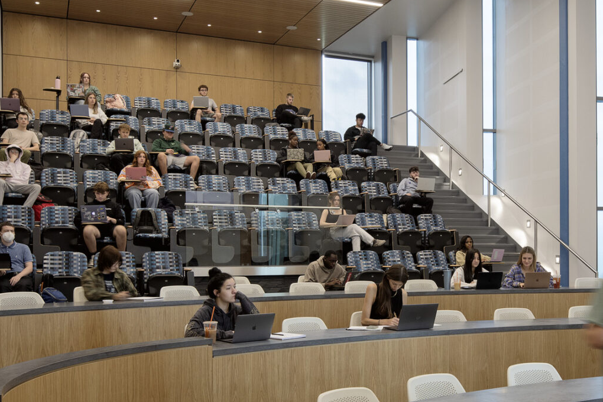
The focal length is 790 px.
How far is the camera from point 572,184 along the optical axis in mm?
13074

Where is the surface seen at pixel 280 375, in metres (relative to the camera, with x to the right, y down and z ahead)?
(-0.13, 1.13, 5.15)

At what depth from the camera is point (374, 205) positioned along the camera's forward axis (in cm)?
1362

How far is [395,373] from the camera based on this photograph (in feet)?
18.7

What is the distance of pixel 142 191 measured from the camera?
11.8 meters

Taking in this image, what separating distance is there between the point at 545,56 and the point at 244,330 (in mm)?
11015

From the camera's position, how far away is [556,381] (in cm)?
449

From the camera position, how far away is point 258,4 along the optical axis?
1671 centimetres

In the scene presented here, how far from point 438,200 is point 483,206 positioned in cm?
105

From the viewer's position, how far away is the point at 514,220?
49.4 feet

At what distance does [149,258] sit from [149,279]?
0.31 meters

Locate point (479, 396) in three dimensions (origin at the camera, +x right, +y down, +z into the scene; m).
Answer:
(0.90, 1.00, 3.93)

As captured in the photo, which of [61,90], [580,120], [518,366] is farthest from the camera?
[61,90]

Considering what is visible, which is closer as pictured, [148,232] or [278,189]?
[148,232]

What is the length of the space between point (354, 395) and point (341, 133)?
58.8 feet

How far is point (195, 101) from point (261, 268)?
705cm

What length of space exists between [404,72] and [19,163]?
1173cm

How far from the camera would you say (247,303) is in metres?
5.78

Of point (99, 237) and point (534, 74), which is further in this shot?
point (534, 74)

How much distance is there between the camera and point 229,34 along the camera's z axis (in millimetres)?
19671

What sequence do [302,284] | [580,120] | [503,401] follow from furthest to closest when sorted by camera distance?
[580,120] > [302,284] > [503,401]

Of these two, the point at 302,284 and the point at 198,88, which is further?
the point at 198,88

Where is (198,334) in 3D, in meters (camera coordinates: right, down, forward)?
(-0.68, 0.89, 5.35)
